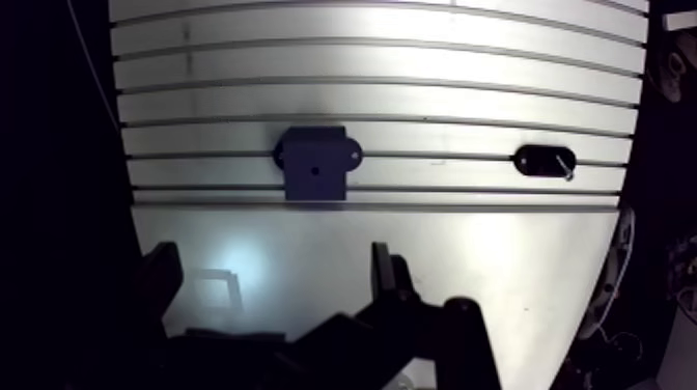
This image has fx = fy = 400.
**Where along the depth axis is pixel [639, 94], counting from the camera? Report lengths in inches. Number only.**
18.9

**Say how far pixel [649, 177] is from pixel [528, 269]. Report lengths in inches. Number only.**
60.9

**how far pixel [639, 94] from pixel [258, 24]
Report lengths in inches. Number only.**
22.6

**Out of pixel [528, 269] and pixel [674, 204], which is closer in?**
pixel [528, 269]

**I'm trying to figure out if pixel [258, 24] or pixel [344, 285] is closer to the camera. Which?**
pixel [258, 24]

**Tell me whether pixel [649, 177] is closer to the camera than pixel [579, 282].**
No.

**How long would a straight line from pixel [674, 204] to pixel [579, 282] be? Report lengths in inches. Number only.**
66.0

